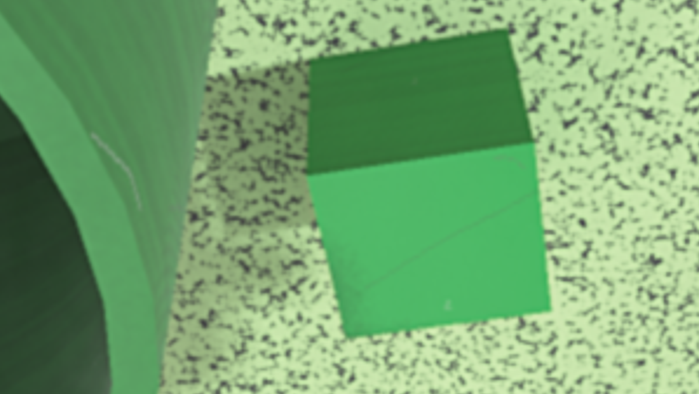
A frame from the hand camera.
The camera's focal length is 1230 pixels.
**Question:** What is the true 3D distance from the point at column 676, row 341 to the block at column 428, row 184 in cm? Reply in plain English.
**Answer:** About 6.9 centimetres.

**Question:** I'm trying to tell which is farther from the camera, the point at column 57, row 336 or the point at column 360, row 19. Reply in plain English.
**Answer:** The point at column 360, row 19, by depth.

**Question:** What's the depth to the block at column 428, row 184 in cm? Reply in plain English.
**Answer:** 13.7 centimetres, roughly.

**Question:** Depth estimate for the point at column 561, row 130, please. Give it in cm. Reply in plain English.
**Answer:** It's about 16.3 centimetres away.

